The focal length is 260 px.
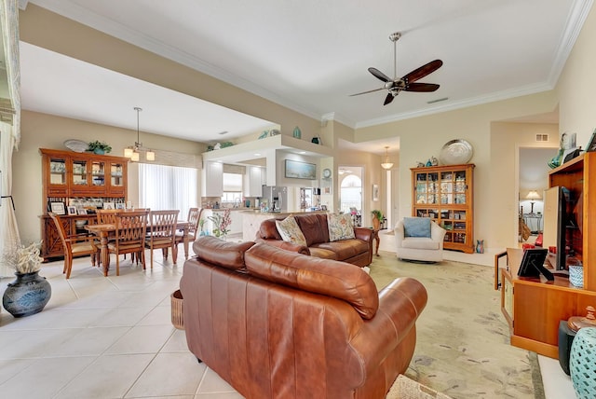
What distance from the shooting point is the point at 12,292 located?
8.19ft

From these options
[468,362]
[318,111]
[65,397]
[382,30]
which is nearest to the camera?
[65,397]

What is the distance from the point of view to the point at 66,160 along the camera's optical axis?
16.4 ft

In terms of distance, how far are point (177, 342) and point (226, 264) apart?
1143 mm

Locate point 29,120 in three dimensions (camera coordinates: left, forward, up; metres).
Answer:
(4.92, 4.73, 1.44)

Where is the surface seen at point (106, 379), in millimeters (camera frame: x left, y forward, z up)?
(1253, 1691, -1180)

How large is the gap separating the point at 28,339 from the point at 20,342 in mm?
45

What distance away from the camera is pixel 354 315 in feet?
3.39

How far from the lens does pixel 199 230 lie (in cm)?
707

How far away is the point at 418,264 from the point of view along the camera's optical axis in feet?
15.0

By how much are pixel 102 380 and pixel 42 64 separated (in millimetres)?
3660

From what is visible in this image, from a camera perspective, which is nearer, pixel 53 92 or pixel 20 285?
pixel 20 285

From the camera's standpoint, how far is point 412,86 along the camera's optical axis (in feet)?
11.8

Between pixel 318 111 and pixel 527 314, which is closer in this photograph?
pixel 527 314

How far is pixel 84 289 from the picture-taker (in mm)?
3309

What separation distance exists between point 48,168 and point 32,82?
1.88 meters

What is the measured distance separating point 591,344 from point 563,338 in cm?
40

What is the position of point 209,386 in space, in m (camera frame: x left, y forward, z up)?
(0.56, 1.62, -1.17)

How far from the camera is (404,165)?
663 cm

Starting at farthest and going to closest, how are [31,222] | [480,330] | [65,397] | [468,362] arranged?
1. [31,222]
2. [480,330]
3. [468,362]
4. [65,397]

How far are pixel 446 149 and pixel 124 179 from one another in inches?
288

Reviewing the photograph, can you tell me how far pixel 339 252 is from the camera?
368 cm

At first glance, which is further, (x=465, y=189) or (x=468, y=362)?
(x=465, y=189)
